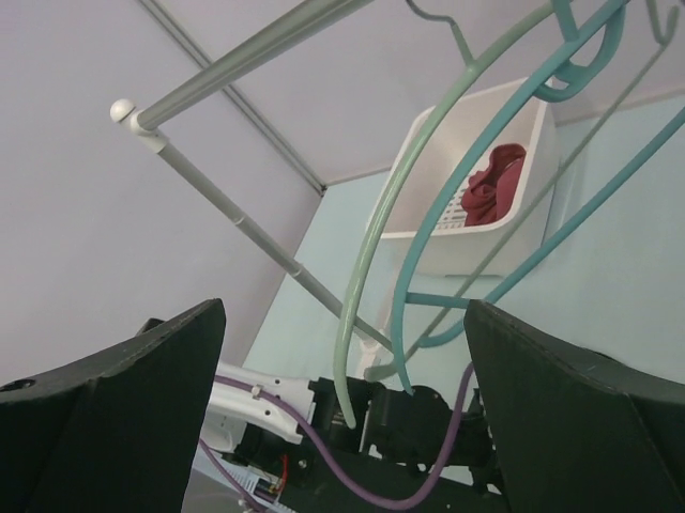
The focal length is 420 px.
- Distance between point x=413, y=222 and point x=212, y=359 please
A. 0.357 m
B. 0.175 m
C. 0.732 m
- C.
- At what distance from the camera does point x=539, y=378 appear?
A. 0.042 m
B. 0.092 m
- B.
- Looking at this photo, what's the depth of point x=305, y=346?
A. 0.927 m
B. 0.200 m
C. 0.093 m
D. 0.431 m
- A.
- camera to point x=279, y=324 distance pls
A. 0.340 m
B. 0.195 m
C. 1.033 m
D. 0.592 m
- C.
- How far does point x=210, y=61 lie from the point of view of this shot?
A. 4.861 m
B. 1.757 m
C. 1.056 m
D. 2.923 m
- C.
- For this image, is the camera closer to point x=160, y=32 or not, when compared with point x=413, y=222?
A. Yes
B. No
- B.
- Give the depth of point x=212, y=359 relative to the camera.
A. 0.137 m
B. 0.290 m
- A.
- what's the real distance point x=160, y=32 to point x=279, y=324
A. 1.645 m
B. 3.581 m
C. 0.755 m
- C.
